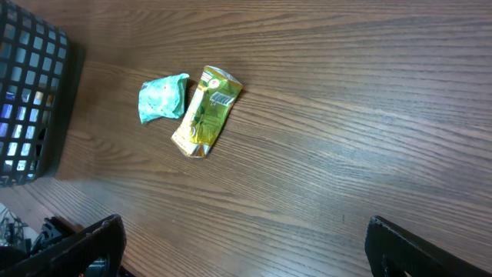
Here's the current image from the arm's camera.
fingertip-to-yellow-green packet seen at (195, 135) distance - 28.1 cm
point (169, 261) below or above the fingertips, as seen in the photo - below
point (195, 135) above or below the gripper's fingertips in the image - above
